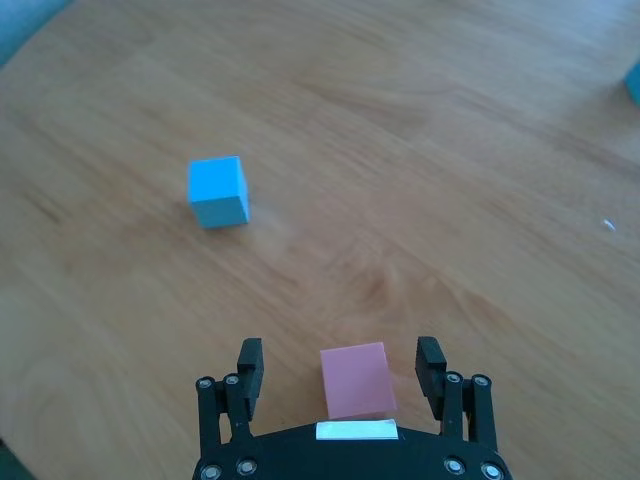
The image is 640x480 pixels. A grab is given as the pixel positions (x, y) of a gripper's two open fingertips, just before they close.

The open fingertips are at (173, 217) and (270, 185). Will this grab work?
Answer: Yes

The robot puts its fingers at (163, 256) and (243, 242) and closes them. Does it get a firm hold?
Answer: No

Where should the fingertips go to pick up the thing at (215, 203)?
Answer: [[181, 205], [263, 196]]

